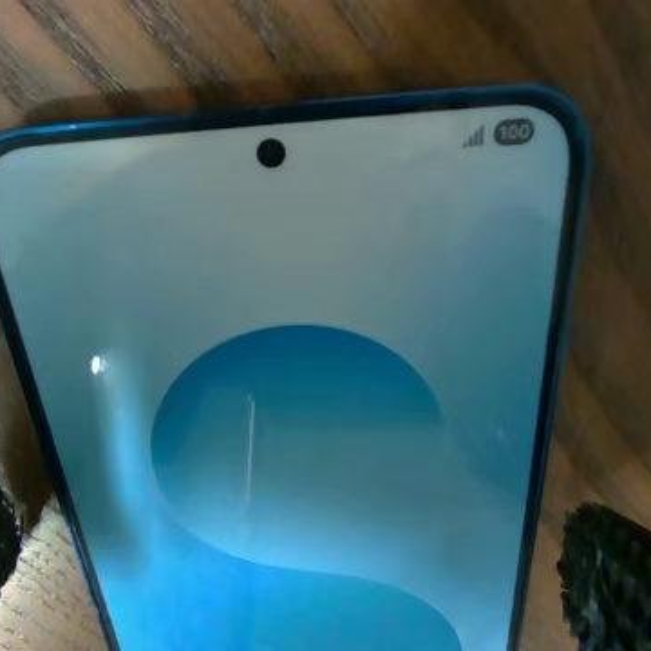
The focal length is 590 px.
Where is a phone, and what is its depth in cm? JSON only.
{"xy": [281, 272], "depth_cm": 8.0}
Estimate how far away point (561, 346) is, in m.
0.09
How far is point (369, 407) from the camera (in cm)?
8.8
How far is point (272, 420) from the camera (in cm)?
8.8
